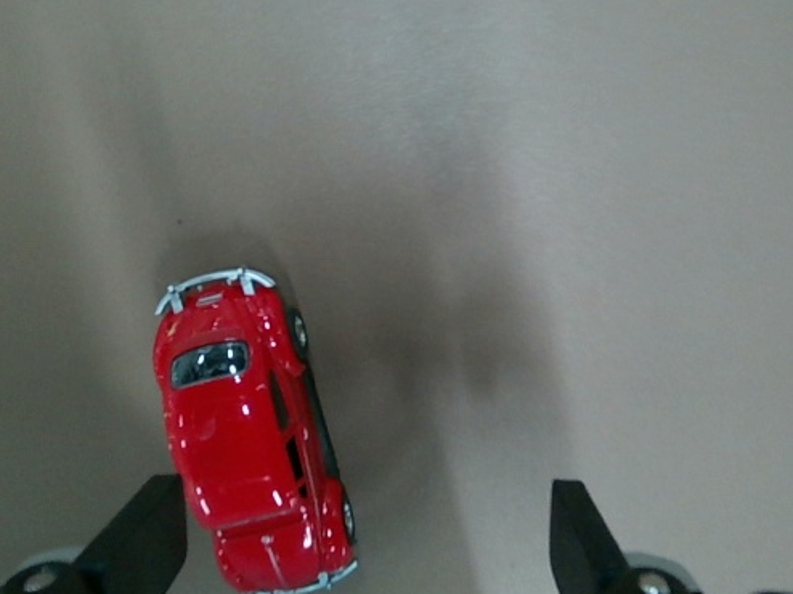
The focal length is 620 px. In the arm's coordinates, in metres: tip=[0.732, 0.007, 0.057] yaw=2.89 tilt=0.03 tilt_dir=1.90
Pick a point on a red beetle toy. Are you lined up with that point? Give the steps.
Red beetle toy: pixel (252, 435)
Spot straight below the gripper: (380, 418)
Error right in the image ≈ -0.035 m
Error up in the image ≈ 0.011 m, ignoring height (the point only appears below the landing spot because of the viewpoint)
Image right, in the arm's axes = (cos(yaw), sin(yaw)) = (cos(2.89), sin(2.89)) = (-0.969, 0.249)
Image up, in the arm's axes = (-sin(yaw), cos(yaw)) = (-0.249, -0.969)
Move = error right * image right + error up * image up = -0.035 * (-0.969, 0.249) + 0.011 * (-0.249, -0.969) = (0.031, -0.019) m
Goal = tip + move = (0.732, 0.007) + (0.031, -0.019) = (0.763, -0.012) m
Distance to move = sqrt(0.031^2 + (-0.019)^2) = 0.036 m
Lined up (within 0.02 m)? 0.036 >= 0.02, so no
